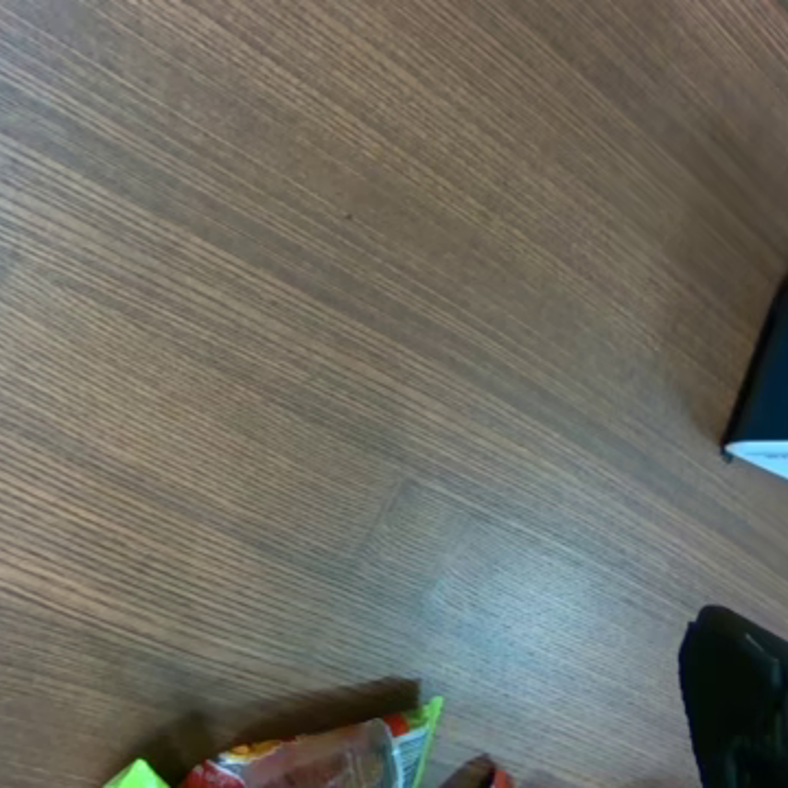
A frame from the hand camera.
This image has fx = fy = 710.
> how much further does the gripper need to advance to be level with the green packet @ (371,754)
112 millimetres
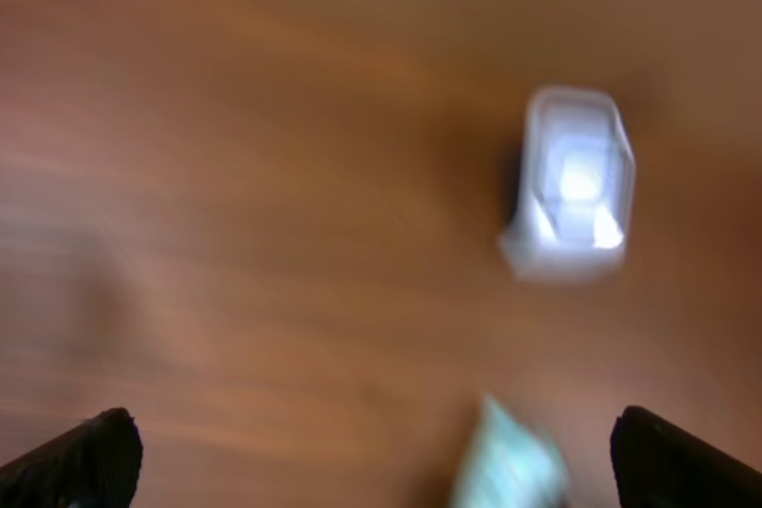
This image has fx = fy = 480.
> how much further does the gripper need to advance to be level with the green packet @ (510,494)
194 millimetres
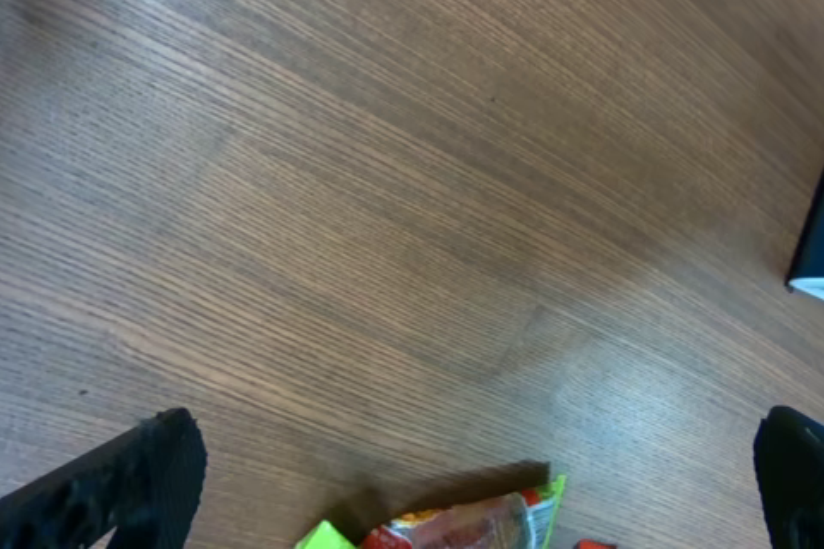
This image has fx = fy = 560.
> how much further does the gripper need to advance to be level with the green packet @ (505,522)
112 millimetres
